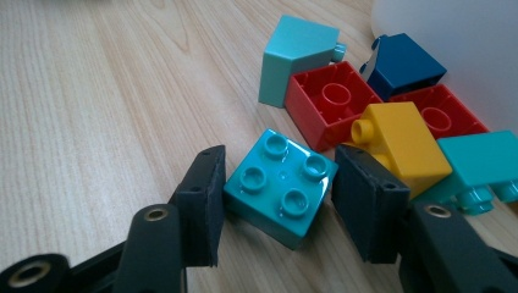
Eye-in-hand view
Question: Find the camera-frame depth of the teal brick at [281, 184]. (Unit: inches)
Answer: 3.2

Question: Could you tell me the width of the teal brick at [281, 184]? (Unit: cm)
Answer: 2.8

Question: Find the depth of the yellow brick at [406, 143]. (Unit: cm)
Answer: 9.4

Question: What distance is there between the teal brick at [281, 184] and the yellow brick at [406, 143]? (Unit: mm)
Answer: 49

